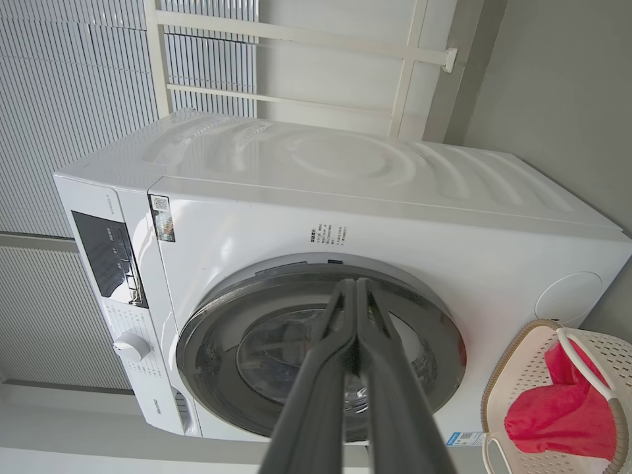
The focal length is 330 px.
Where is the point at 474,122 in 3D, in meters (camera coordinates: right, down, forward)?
(0.543, -0.395, 1.096)

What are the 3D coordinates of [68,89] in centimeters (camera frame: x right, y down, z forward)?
(-100.1, -59.7, 140.8)

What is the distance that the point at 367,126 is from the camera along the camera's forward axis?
4.565 feet

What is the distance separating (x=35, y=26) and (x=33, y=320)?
1.63 metres

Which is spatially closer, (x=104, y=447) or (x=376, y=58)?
(x=376, y=58)

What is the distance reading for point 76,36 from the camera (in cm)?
131.5

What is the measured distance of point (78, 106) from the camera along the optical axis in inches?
56.72

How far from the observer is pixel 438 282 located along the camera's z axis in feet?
1.57

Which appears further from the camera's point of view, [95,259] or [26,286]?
[26,286]

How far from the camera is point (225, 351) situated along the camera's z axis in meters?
0.55

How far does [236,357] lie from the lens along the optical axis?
57.5 centimetres

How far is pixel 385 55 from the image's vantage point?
119.3 cm

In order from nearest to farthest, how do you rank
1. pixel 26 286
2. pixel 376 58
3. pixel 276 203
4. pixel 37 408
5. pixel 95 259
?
pixel 276 203 → pixel 95 259 → pixel 376 58 → pixel 26 286 → pixel 37 408

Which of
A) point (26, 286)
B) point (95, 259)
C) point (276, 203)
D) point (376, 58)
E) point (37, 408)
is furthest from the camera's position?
point (37, 408)

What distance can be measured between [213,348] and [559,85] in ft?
2.94

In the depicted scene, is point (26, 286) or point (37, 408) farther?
point (37, 408)

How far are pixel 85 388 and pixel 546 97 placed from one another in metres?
3.06

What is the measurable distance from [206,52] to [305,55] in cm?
37.7

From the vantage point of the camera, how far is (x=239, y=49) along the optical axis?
51.10 inches

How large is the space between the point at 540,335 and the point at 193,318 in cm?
55.4

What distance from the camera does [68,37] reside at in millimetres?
1317

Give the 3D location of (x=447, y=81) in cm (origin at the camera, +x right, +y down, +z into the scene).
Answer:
(47.7, -56.6, 117.7)

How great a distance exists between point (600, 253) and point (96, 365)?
272.6 cm
